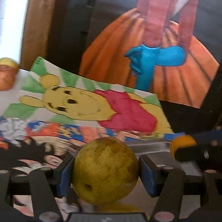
<question>Now find how far the yellow-green pear located at column 105, row 171 is from the cartoon drawings located at column 79, row 103. (Unit: cm) Use a full sentence.</question>
<answer>The cartoon drawings located at column 79, row 103 and the yellow-green pear located at column 105, row 171 sit about 34.4cm from each other.</answer>
<question>Width of the yellow-green pear located at column 105, row 171 please. (Unit: cm) Use a full sentence.</question>
<answer>The span of the yellow-green pear located at column 105, row 171 from edge to edge is 4.5cm.</answer>
